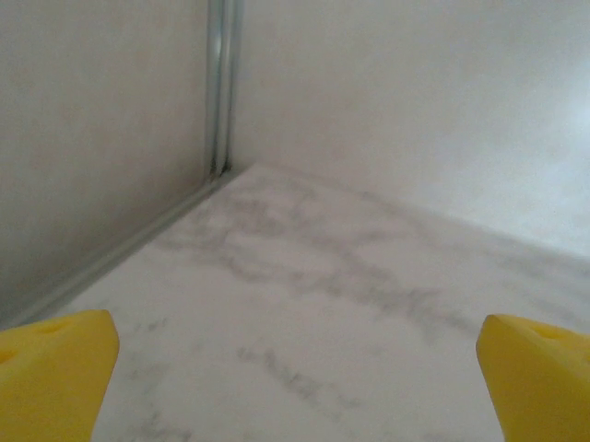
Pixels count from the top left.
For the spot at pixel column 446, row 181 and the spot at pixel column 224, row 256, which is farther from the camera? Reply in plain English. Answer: The spot at pixel column 446, row 181 is further.
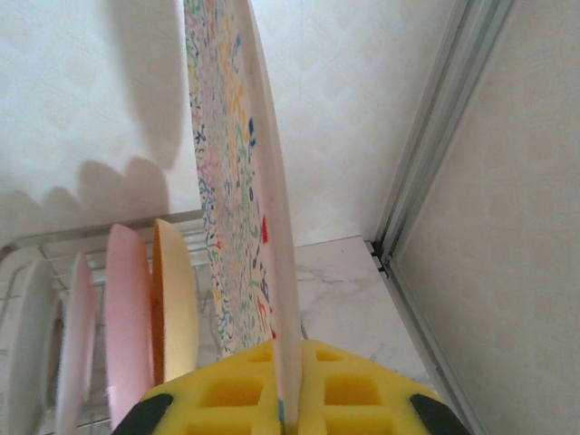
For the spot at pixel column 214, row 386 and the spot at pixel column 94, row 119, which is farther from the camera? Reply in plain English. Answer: The spot at pixel column 94, row 119 is further.
